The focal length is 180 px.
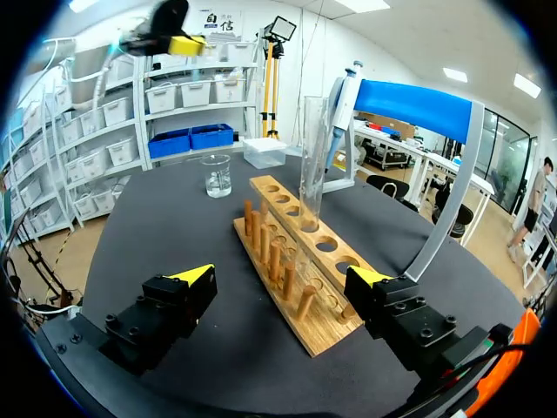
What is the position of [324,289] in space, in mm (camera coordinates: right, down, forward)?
(50, 102, 197)

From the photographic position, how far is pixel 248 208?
0.802ft

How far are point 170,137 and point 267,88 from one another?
3.987 feet

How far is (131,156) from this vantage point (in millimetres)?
1316

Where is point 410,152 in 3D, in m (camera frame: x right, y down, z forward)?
(1.213, -0.476, 1.382)

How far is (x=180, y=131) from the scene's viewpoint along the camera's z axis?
1763mm

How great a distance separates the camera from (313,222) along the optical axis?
176mm

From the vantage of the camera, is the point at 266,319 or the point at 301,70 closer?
the point at 266,319

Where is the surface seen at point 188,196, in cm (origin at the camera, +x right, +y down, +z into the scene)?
(-22.3, -1.6, 39.6)

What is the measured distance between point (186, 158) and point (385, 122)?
3.080 m

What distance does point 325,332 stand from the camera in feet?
0.490

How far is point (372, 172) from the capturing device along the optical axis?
7.385ft

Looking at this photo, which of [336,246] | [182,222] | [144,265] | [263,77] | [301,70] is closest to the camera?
[336,246]

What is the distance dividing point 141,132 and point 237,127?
1.222m

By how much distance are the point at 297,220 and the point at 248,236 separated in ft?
0.349

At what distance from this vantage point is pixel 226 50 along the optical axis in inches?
48.92

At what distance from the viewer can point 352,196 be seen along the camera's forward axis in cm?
42.4

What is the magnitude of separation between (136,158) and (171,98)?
0.713 metres

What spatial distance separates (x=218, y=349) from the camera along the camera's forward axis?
13.6cm

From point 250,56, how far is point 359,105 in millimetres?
1706

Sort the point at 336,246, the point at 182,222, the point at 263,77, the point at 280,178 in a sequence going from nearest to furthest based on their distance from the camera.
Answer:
the point at 336,246 → the point at 182,222 → the point at 280,178 → the point at 263,77

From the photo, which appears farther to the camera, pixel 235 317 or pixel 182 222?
pixel 182 222
